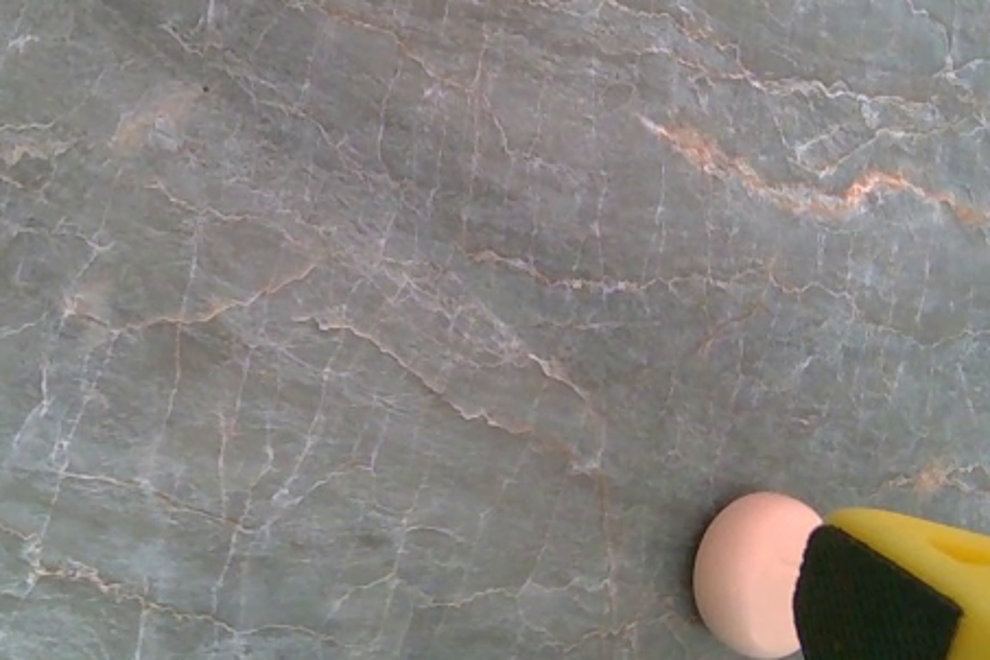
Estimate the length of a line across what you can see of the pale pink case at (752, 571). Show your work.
Real size: about 4.8 cm
Endpoints: (737, 651), (768, 492)
Size in pixels = sqrt((768 - 737)^2 + (651 - 492)^2) = 162 px
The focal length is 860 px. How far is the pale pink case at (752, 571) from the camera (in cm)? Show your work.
Depth = focal length * real size / size in pixels = 860 * 4.8 / 162 = 25.5 cm
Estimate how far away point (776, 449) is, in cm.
28.2
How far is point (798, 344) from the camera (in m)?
0.285
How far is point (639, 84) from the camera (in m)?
0.256
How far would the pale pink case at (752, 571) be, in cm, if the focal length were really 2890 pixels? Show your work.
Depth = focal length * real size / size in pixels = 2890 * 4.8 / 162 = 85.6 cm
